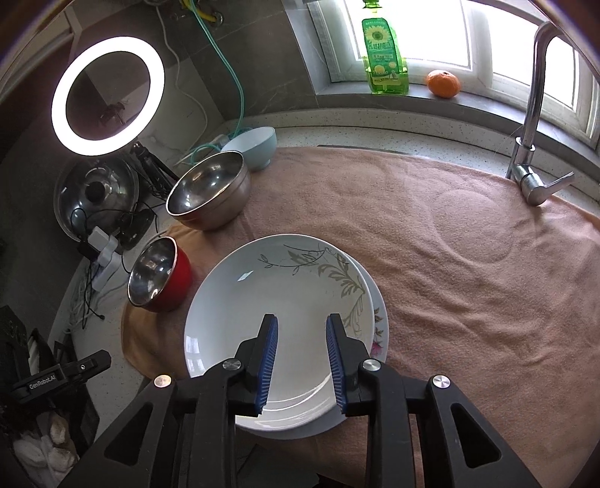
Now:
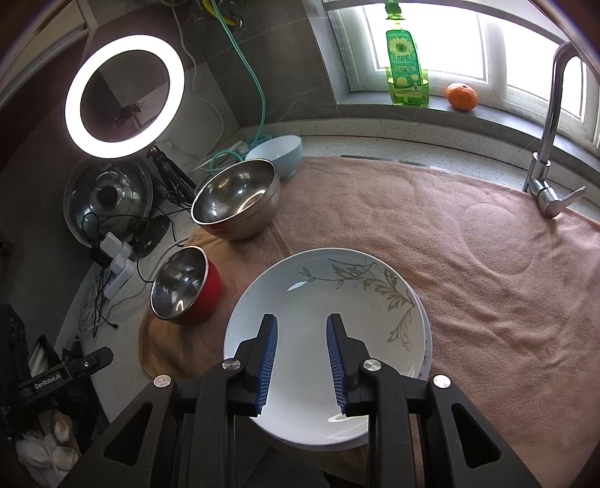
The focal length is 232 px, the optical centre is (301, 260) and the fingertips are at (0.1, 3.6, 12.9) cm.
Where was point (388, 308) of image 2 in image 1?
[341, 294]
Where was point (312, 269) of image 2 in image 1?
[270, 255]
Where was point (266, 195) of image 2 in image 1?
[233, 185]
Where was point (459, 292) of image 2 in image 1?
[426, 280]
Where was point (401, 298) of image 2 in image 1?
[353, 284]
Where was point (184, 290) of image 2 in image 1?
[160, 279]
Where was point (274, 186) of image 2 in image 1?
[241, 175]
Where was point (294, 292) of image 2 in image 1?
[253, 278]
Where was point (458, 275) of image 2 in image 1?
[425, 262]
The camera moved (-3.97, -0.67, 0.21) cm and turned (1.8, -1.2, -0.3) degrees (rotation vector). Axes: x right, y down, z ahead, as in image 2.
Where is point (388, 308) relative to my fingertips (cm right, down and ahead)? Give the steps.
Same point in image 1: (341, 294)
Lens distortion: too large to triangulate
Depth: about 19.7 cm
Right of the camera: about 7.9 cm
Down from the camera: about 4.3 cm
From the fingertips = (right, down, depth) - fingertips = (7.9, 4.3, 19.7) - (0.1, 3.6, 12.9) = (7.8, 0.7, 6.8) cm
Would the fingertips close on that exact spot? no
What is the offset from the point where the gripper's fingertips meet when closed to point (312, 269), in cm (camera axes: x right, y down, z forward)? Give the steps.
Same point in image 1: (270, 255)
Lens distortion: small
Corrected for the turn = (270, 255) rotated by (-1.8, 1.2, 0.3) degrees = (275, 262)
Disparity in x = 275 - 312 = -37 px
Pixels from centre = 275 - 301 = -26 px
Depth = (focal length * move right - pixels from centre * move ahead) / disparity = (232 * (-3.97) - (-26) * 0.21) / (-37) = (-921.04 - (-5.46)) / (-37) = -915.58 / (-37) = 24.7 cm
Right of the camera = (x - centre x) * depth / focal length = (312 - 301) * 24.7 / 232 = 1.2 cm
Down from the camera = (y - centre y) * depth / focal length = (269 - 260) * 24.7 / 232 = 1.0 cm
From the fingertips = (right, down, depth) - fingertips = (1.2, 1.0, 24.7) - (0.1, 3.6, 12.9) = (1.1, -2.6, 11.8) cm
Would the fingertips close on that exact spot? no
